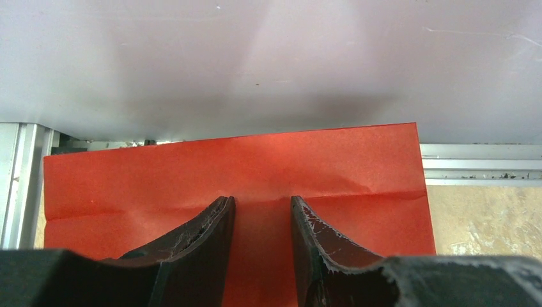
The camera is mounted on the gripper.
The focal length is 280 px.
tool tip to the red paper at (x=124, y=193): 8 centimetres
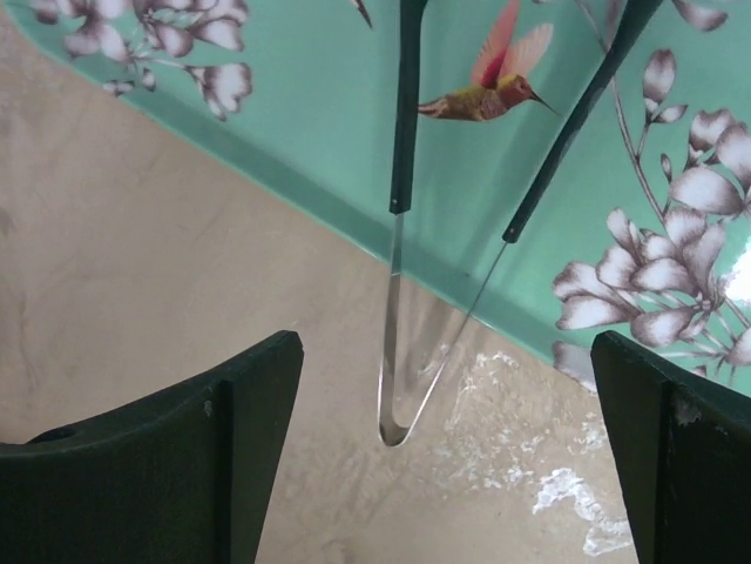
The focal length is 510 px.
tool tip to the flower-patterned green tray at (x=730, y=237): 15 centimetres
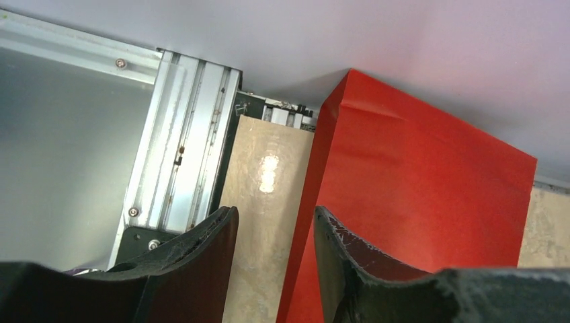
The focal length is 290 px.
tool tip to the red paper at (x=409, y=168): 19 centimetres
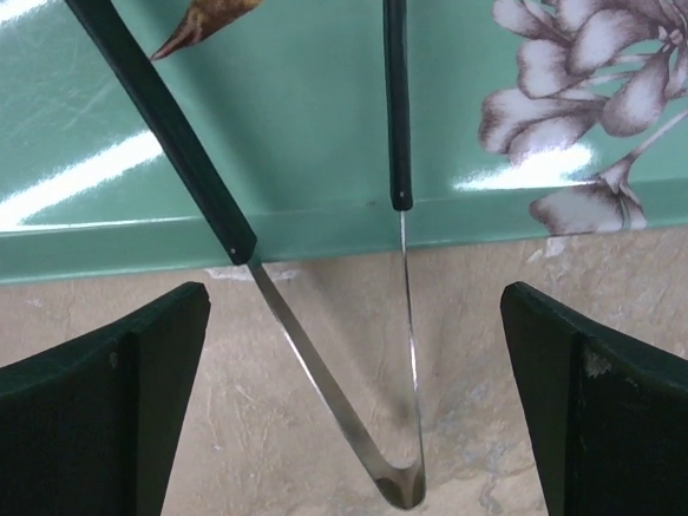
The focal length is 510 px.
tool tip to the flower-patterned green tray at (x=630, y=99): 11 centimetres
